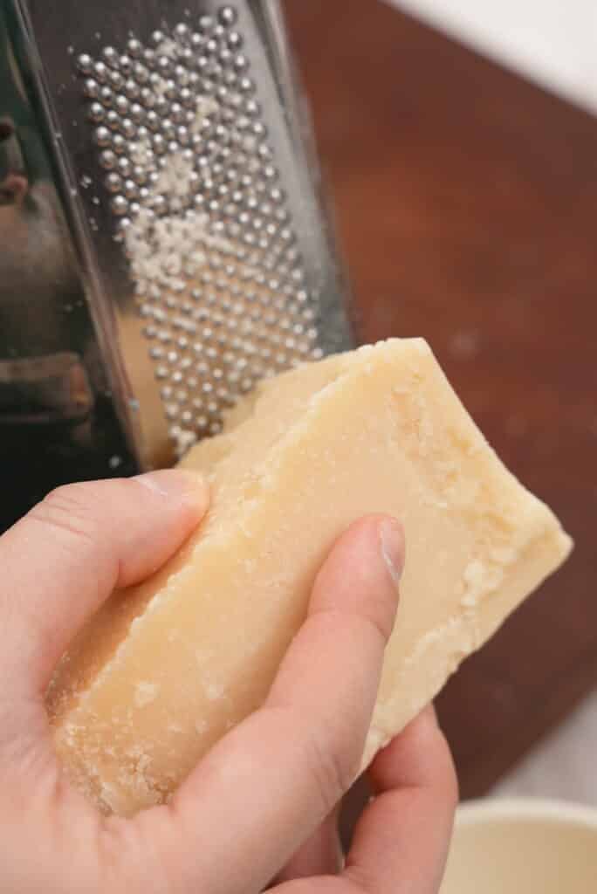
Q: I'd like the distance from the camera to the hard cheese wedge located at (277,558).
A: 10.0 inches
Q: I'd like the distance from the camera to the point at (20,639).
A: 9.0 inches
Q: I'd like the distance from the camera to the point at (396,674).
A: 11.2 inches
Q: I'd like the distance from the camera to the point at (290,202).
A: 12.1 inches
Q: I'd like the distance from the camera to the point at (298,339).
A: 12.4 inches
